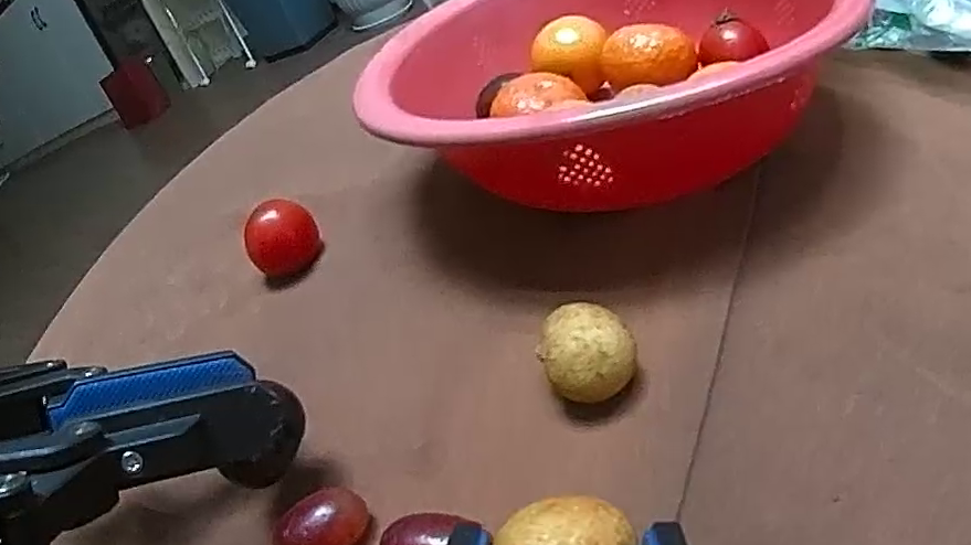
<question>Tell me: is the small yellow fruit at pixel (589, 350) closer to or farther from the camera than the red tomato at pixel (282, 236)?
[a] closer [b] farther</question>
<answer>a</answer>
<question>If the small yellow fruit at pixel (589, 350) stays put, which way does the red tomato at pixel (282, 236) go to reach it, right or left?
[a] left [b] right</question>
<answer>b</answer>
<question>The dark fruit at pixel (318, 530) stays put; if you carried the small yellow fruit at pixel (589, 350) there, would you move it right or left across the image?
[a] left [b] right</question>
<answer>a</answer>
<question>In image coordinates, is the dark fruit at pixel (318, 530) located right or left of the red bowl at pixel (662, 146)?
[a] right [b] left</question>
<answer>b</answer>
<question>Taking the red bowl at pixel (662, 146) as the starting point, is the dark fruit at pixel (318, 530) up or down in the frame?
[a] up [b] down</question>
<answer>b</answer>
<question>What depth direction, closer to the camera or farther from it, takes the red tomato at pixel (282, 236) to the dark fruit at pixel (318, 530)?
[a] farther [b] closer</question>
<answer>b</answer>
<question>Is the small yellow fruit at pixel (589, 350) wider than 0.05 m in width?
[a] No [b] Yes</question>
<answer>a</answer>
